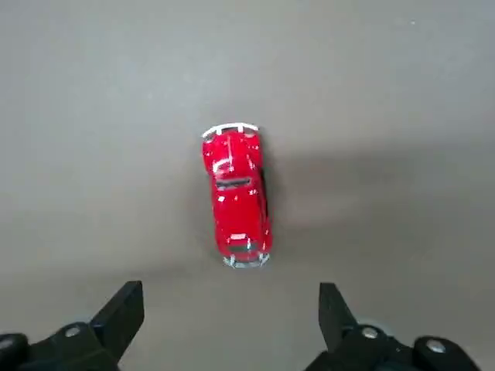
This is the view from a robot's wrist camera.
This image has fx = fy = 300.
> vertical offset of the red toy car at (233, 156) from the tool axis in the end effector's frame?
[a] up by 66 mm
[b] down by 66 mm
[a]
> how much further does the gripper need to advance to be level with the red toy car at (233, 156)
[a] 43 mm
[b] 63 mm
[b]
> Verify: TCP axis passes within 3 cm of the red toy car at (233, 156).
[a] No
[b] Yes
[a]
